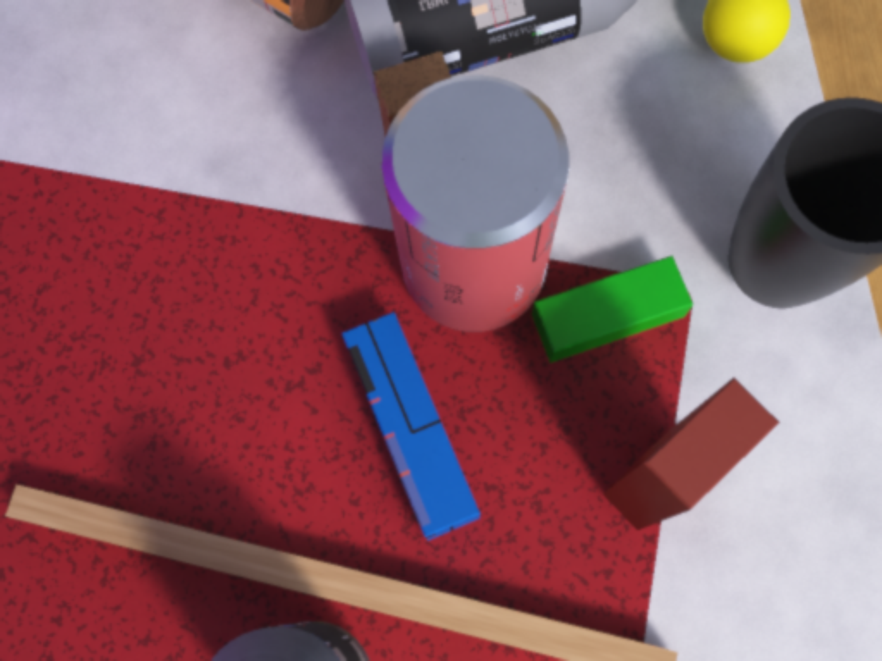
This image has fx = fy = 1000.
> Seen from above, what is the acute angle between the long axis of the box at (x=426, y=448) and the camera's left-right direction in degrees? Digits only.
67
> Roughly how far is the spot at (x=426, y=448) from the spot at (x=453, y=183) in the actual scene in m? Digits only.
0.123
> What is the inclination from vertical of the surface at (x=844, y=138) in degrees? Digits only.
1
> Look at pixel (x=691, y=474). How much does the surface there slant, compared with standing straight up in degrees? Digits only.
90
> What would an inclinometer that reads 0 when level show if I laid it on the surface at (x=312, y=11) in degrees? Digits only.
90
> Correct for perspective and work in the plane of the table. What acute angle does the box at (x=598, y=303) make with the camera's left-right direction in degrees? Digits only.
19
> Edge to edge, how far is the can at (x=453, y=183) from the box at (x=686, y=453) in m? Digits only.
0.082
